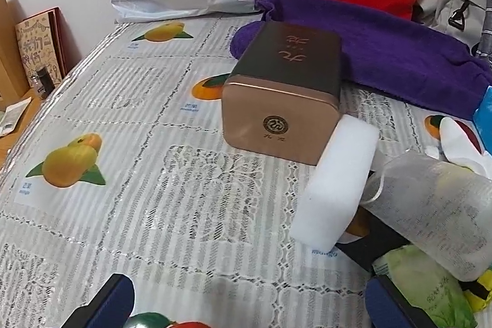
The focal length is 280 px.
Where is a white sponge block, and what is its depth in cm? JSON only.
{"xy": [329, 198], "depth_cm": 13.9}
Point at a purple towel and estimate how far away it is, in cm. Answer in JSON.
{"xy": [421, 66], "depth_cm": 31.8}
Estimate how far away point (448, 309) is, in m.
0.123
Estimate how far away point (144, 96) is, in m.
0.260
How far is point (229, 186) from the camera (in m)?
0.202
